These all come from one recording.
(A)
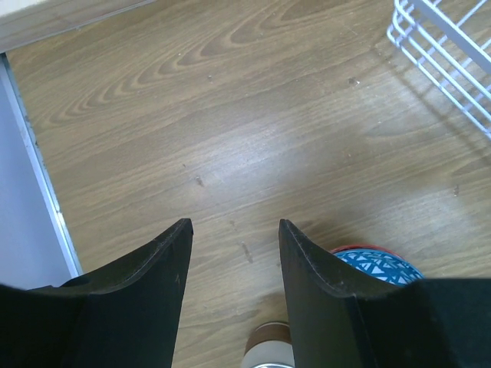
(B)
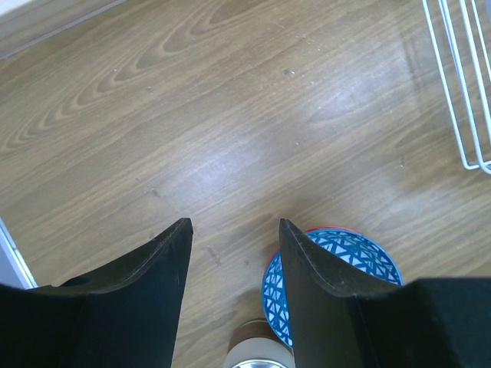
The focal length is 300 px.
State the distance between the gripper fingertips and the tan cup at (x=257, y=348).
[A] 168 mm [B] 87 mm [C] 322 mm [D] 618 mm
[A]

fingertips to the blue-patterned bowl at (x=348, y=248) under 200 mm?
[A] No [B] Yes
[B]

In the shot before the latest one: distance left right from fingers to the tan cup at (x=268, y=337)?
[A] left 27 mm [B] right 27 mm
[B]

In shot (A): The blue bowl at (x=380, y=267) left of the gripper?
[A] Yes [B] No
[B]

